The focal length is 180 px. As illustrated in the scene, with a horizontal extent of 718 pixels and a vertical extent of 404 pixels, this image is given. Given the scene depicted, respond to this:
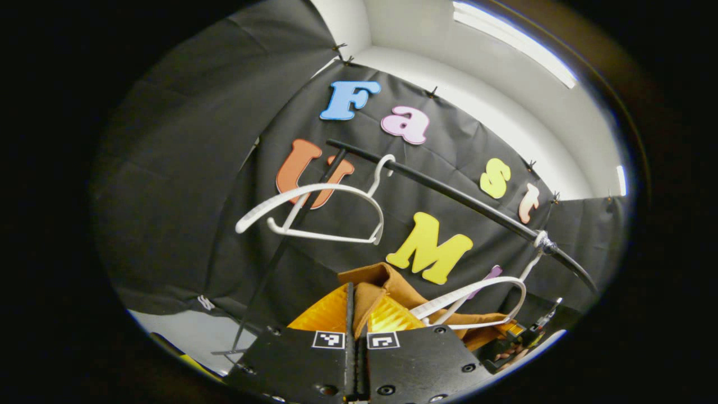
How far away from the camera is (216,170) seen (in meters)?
0.548

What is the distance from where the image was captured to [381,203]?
0.669 metres

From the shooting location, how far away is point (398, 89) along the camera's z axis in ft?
2.356

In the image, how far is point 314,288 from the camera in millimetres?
674

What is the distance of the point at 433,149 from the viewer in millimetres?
696

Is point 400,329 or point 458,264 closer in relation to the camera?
point 400,329

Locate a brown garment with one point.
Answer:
[395,289]

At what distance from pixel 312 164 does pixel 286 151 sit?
139 mm

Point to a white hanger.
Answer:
[488, 284]

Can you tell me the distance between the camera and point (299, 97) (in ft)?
2.200

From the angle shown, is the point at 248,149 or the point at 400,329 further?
the point at 248,149

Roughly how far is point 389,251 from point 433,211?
0.248 m

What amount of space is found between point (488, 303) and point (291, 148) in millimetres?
1273

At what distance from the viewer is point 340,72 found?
0.718 meters

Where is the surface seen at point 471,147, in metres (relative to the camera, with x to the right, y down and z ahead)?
(0.537, -0.311, 0.687)

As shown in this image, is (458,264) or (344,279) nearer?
(344,279)

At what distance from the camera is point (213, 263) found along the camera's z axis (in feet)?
2.175

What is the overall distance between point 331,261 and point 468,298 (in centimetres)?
68.8

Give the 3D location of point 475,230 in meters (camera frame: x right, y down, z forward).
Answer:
(0.511, 0.121, 0.651)

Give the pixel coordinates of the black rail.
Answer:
[449,194]
